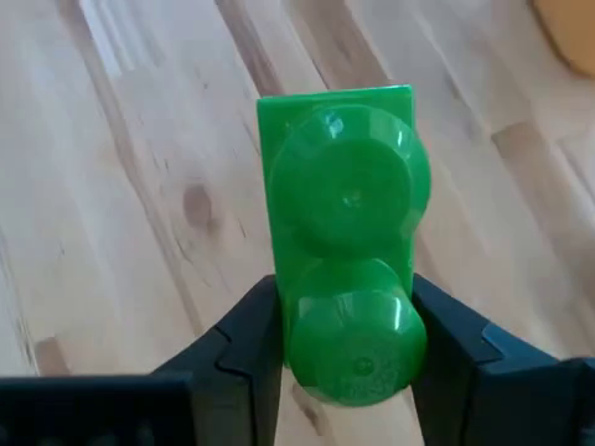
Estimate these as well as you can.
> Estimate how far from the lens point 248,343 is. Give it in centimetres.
7.0
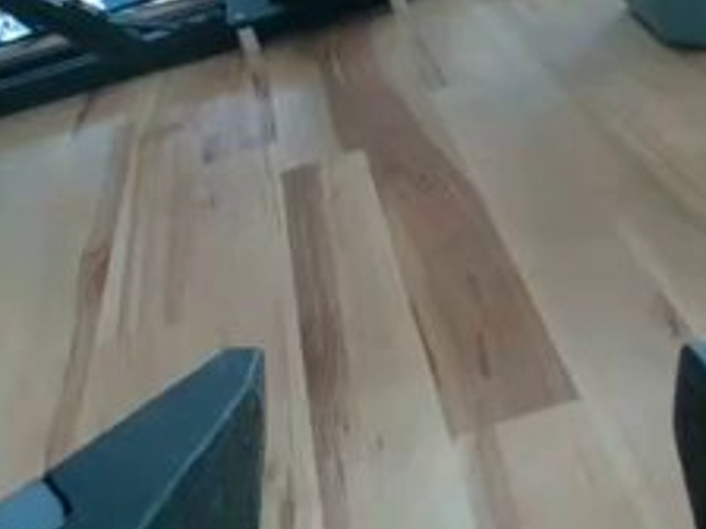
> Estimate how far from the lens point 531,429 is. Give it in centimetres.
32.4
